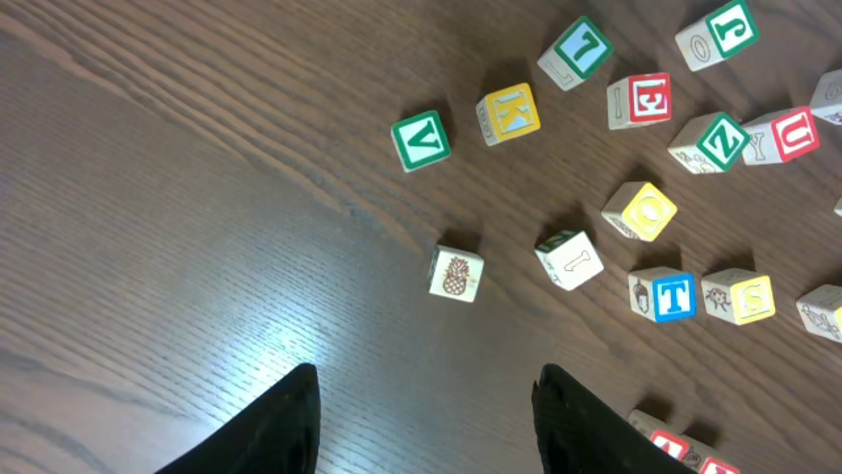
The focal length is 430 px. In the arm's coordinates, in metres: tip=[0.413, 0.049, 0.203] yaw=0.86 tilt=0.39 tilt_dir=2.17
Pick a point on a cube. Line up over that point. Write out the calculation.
Cube: pixel (569, 257)
Going straight down, the gripper lands at: (390, 262)
Error right in the picture ≈ 0.117 m
Error up in the picture ≈ 0.007 m
Picture right, in the arm's axes = (cos(yaw), sin(yaw)) = (cos(0.86), sin(0.86)) = (0.652, 0.758)
Picture up, in the arm's axes = (-sin(yaw), cos(yaw)) = (-0.758, 0.652)
Move = error right × picture right + error up × picture up = 0.117 × (0.652, 0.758) + 0.007 × (-0.758, 0.652) = (0.071, 0.093) m
Target = tip + move = (0.413, 0.049) + (0.071, 0.093) = (0.484, 0.142) m
Length of the move = √(0.071² + 0.093²) = 0.117 m
Lined up before moving (within 0.02 m)? 0.117 ≥ 0.02, so no
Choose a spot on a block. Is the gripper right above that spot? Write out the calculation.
Block: pixel (576, 54)
Going straight down, the gripper lands at: (390, 262)
Error right in the picture ≈ 0.117 m
Error up in the picture ≈ 0.137 m
Picture right, in the arm's axes = (cos(yaw), sin(yaw)) = (cos(0.86), sin(0.86)) = (0.652, 0.758)
Picture up, in the arm's axes = (-sin(yaw), cos(yaw)) = (-0.758, 0.652)
Move = error right × picture right + error up × picture up = 0.117 × (0.652, 0.758) + 0.137 × (-0.758, 0.652) = (-0.028, 0.178) m
Target = tip + move = (0.413, 0.049) + (-0.028, 0.178) = (0.385, 0.227) m
Length of the move = √((-0.028)² + 0.178²) = 0.180 m
Lined up (within 0.02 m)? 0.180 ≥ 0.02, so no
